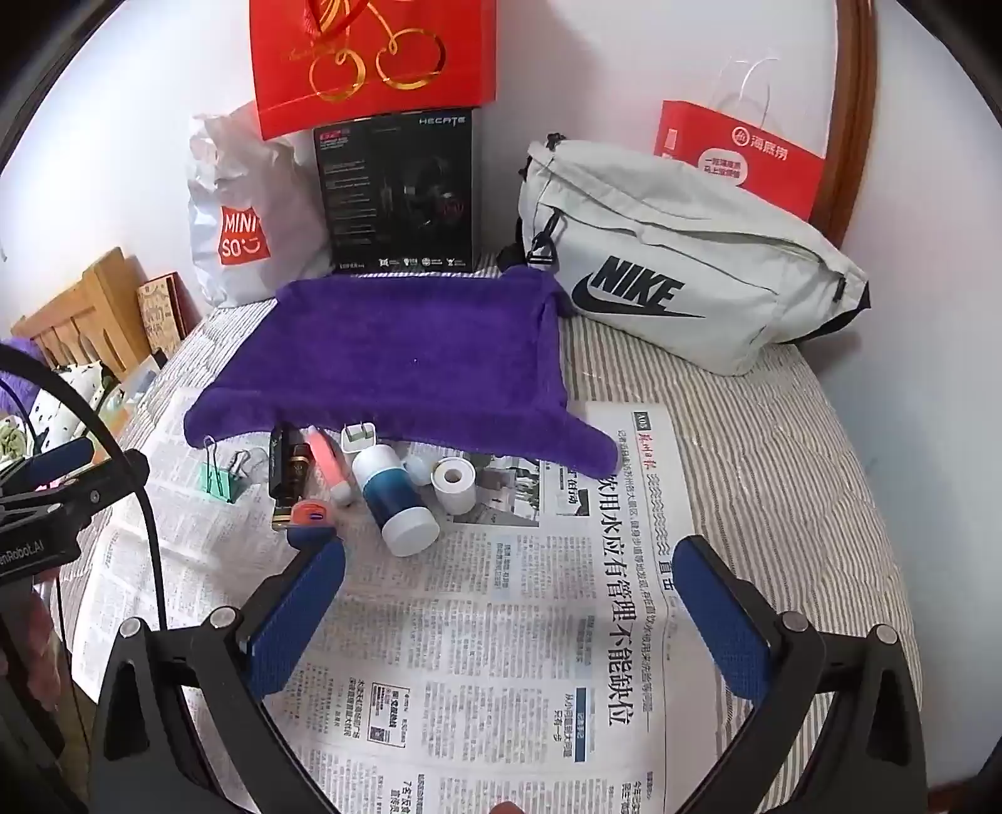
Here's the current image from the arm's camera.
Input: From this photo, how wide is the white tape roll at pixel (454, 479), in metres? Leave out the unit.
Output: 0.027
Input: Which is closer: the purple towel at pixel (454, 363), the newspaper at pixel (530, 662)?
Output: newspaper
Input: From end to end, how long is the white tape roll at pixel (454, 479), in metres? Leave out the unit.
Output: 0.040
